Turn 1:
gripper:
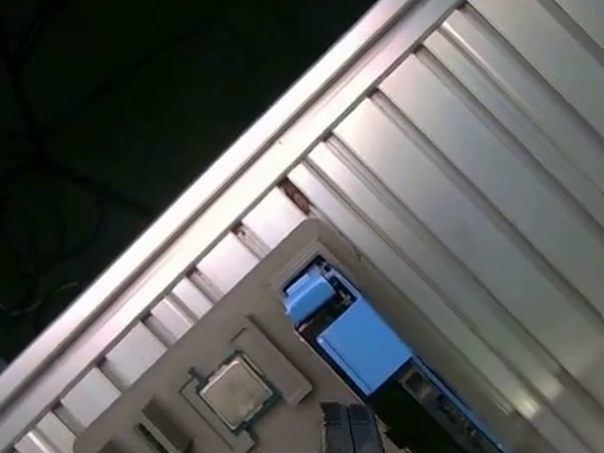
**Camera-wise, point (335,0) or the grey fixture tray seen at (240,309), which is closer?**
The grey fixture tray seen at (240,309) is closer.

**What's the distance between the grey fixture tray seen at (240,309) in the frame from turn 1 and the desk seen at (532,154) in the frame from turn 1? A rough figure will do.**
Close to 203 mm.

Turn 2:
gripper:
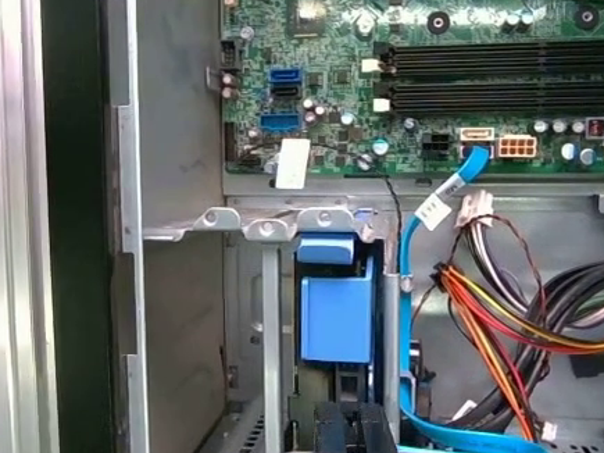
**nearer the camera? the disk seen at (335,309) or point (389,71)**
the disk seen at (335,309)

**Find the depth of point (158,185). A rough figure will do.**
That's 242 mm.

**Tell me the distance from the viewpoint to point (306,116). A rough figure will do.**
298 mm, roughly.

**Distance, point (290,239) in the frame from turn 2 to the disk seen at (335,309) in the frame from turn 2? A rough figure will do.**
About 25 mm, straight-line.

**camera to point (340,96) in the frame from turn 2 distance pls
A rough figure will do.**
Approximately 302 mm.

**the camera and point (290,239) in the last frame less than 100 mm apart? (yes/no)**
no

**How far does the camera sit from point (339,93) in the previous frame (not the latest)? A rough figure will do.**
Roughly 338 mm from the viewpoint.

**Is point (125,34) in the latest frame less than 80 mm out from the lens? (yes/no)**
no

